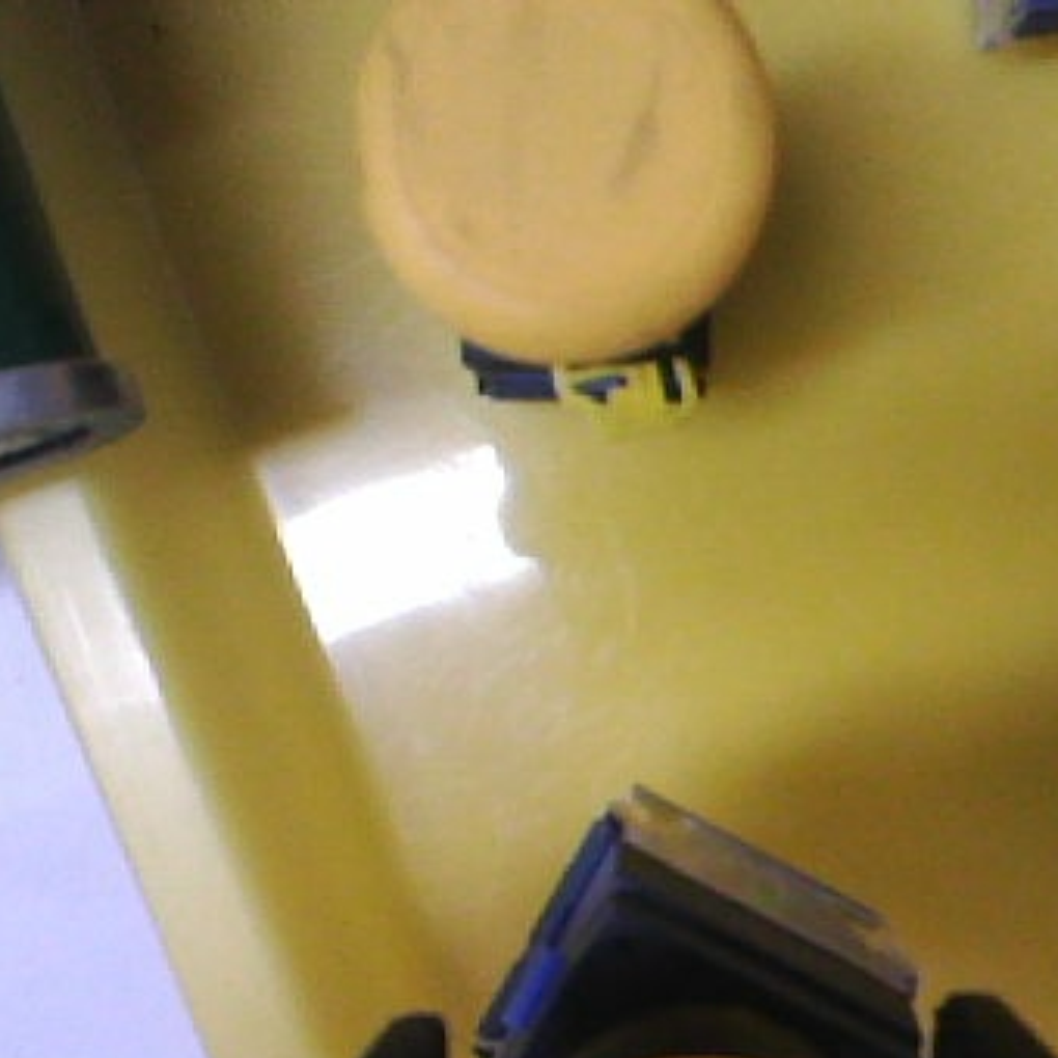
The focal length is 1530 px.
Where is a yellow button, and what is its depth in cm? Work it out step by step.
Position in the image: (561, 154)
Opposite edges: (365, 182), (770, 182)
Apparent span = 770 - 365 = 405 px
True span: about 3.7 cm
Distance from the camera = focal length * true span / apparent span = 1530 * 3.7 / 405 = 14.0 cm
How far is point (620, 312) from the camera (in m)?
0.141
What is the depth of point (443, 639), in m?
0.217
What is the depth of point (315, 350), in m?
0.211
